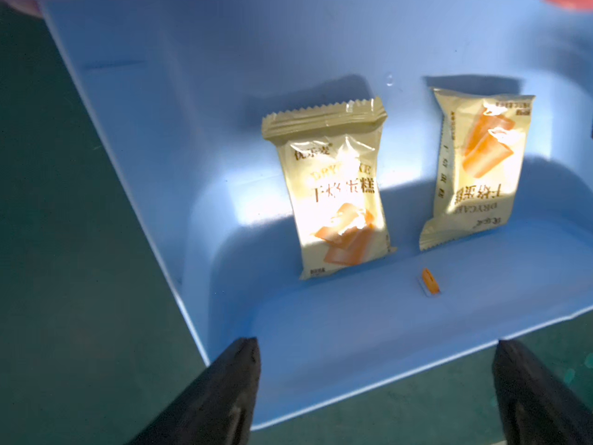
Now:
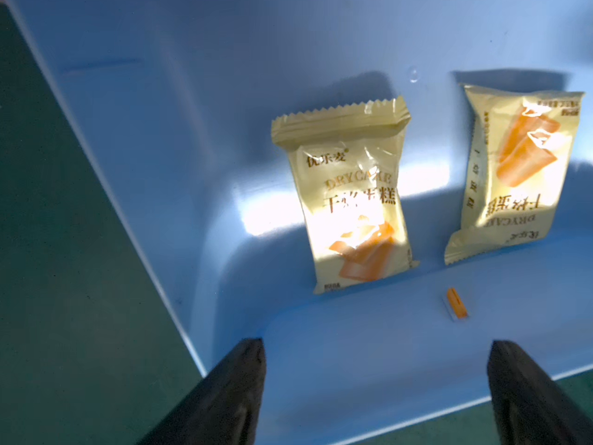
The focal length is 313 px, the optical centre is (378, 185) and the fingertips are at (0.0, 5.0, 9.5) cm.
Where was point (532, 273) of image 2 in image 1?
[490, 254]
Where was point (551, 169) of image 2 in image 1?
[509, 162]
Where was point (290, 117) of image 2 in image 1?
[279, 115]
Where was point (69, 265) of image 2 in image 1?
[51, 259]
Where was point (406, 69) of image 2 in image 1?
[383, 73]
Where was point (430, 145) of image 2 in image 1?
[405, 142]
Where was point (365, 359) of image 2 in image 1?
[342, 333]
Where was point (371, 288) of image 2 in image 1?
[354, 273]
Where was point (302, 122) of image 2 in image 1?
[289, 120]
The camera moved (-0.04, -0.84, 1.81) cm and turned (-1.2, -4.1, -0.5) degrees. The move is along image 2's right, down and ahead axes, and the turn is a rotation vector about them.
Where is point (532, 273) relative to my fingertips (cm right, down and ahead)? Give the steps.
Same point in image 1: (490, 254)
Lens distortion: small
With the camera's turn undone = (490, 254) rotated by (1.2, 4.1, 0.5) degrees = (515, 250)
Shift in y = 250 - 273 = -23 px
Pixels from centre = 250 - 185 = 65 px
Depth = (focal length × move down - pixels from centre × move ahead) / shift = (313 × (-0.84) - 65 × 1.81) / (-23) = (-262.92 - 117.65) / (-23) = -380.57 / (-23) = 16.5 cm
Right of the camera ≈ 8.2 cm
Down from the camera ≈ 4.4 cm
Offset = (right, down, depth) - fingertips = (8.2, 4.4, 16.5) - (0.0, 5.0, 9.5) = (8.2, -0.6, 7.0) cm
Between the fingers? no
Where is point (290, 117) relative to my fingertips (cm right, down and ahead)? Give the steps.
Same point in image 1: (279, 115)
Lens distortion: small, but non-square pixels can throw off triangulation
Depth by eye ≈ 13.8 cm
Right of the camera ≈ -3.9 cm
Down from the camera ≈ -2.8 cm
Offset = (right, down, depth) - fingertips = (-3.9, -2.8, 13.8) - (0.0, 5.0, 9.5) = (-3.9, -7.8, 4.3) cm
Between the fingers? no
